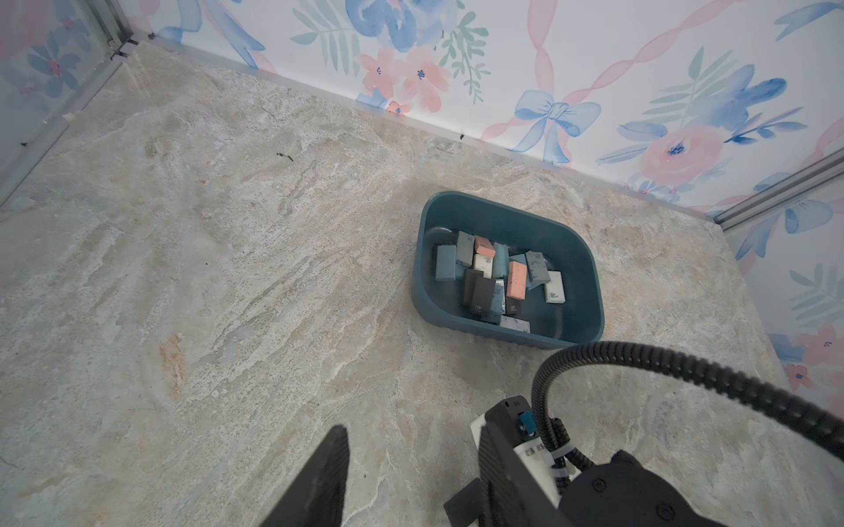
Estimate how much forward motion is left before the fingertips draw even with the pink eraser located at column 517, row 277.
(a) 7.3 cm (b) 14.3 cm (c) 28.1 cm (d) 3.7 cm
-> c
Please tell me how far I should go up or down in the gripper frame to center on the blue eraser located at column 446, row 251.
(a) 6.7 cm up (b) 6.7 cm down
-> b
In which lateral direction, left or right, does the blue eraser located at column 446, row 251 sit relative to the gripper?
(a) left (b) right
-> b
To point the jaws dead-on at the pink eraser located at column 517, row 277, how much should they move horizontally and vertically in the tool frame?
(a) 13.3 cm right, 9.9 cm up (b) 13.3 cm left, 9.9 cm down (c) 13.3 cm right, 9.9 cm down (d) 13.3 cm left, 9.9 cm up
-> c
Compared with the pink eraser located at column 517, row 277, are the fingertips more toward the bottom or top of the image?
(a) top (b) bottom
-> b
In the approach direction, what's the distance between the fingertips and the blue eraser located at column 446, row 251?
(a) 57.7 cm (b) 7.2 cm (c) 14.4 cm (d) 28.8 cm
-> d
